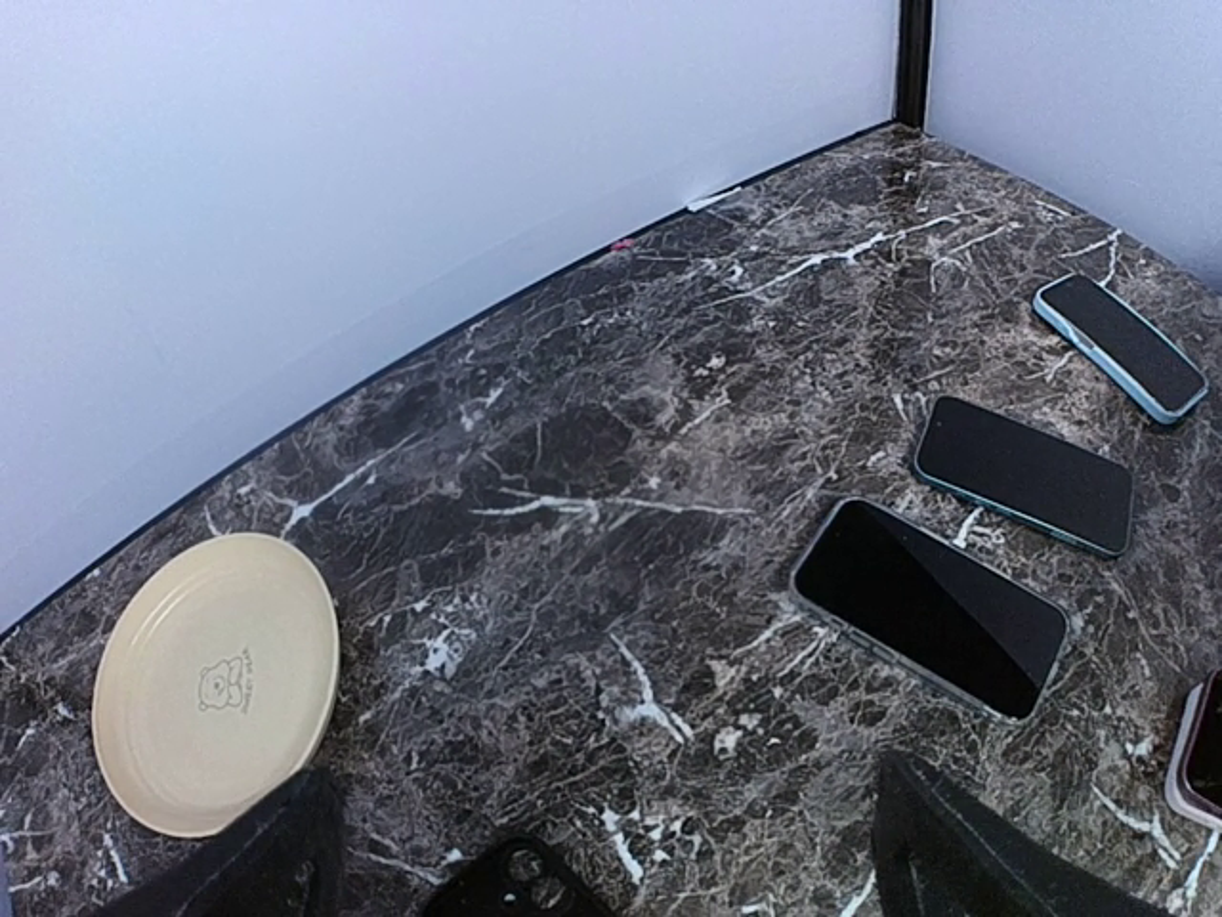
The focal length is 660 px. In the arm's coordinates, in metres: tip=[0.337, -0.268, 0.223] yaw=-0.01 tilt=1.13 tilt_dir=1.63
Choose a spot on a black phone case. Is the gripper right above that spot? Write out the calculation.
Black phone case: pixel (516, 879)
Going straight down, the gripper lands at: (681, 883)
Error right in the image ≈ -0.077 m
Error up in the image ≈ 0.003 m
Image right, in the arm's axes = (cos(yaw), sin(yaw)) = (cos(-0.01), sin(-0.01)) = (1.000, -0.010)
Image up, in the arm's axes = (-sin(yaw), cos(yaw)) = (0.010, 1.000)
Move = error right · image right + error up · image up = -0.077 · (1.000, -0.010) + 0.003 · (0.010, 1.000) = (-0.077, 0.004) m
Goal = tip + move = (0.337, -0.268) + (-0.077, 0.004) = (0.260, -0.264) m
Distance to move = √((-0.077)² + 0.004²) = 0.077 m
Lined up (within 0.02 m)? 0.077 ≥ 0.02, so no
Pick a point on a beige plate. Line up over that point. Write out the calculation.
Beige plate: pixel (214, 692)
Going straight down, the gripper lands at: (681, 883)
Error right in the image ≈ -0.278 m
Error up in the image ≈ 0.095 m
Image right, in the arm's axes = (cos(yaw), sin(yaw)) = (cos(-0.01), sin(-0.01)) = (1.000, -0.010)
Image up, in the arm's axes = (-sin(yaw), cos(yaw)) = (0.010, 1.000)
Move = error right · image right + error up · image up = -0.278 · (1.000, -0.010) + 0.095 · (0.010, 1.000) = (-0.277, 0.098) m
Goal = tip + move = (0.337, -0.268) + (-0.277, 0.098) = (0.060, -0.170) m
Distance to move = √((-0.277)² + 0.098²) = 0.294 m
Lined up already (within 0.02 m)? 0.294 ≥ 0.02, so no
